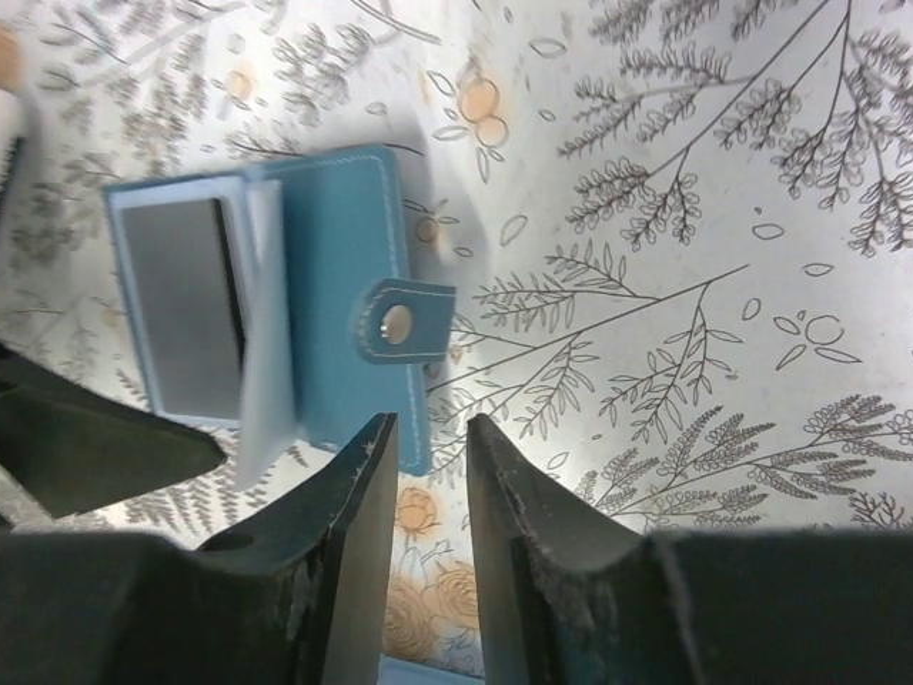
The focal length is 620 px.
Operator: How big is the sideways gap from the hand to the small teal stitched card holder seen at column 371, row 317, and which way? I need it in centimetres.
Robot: left: 1.5 cm
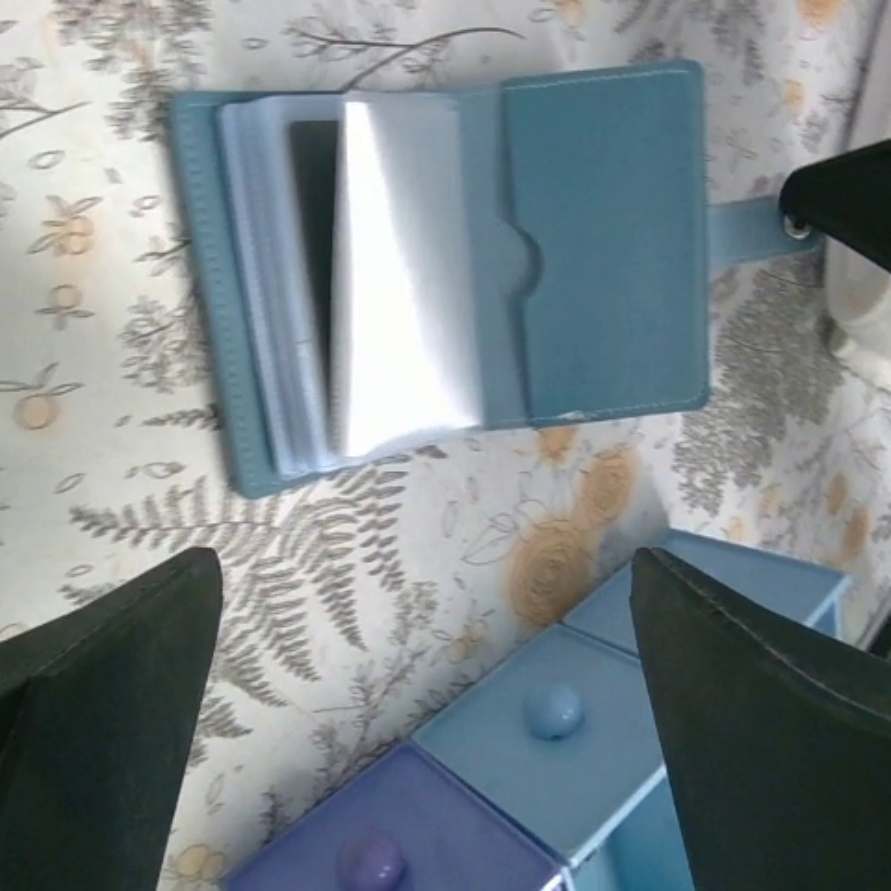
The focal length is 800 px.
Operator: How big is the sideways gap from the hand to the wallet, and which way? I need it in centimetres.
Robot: right: 0.8 cm
